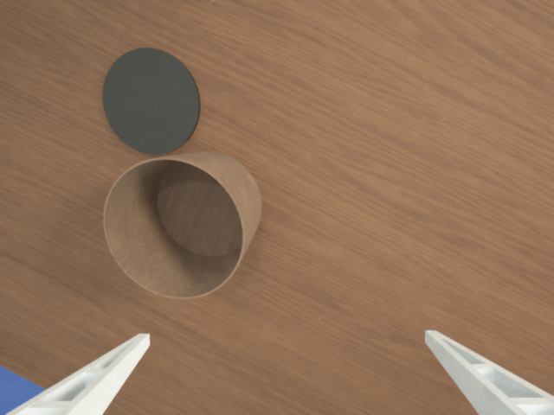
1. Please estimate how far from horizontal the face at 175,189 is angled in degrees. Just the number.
0
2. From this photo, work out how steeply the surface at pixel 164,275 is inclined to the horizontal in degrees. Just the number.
88
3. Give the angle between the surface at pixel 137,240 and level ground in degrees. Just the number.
88
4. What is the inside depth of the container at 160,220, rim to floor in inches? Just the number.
3
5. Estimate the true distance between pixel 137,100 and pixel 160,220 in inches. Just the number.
4
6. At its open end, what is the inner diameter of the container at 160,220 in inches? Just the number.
4
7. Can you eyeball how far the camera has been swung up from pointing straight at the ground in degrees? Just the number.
16
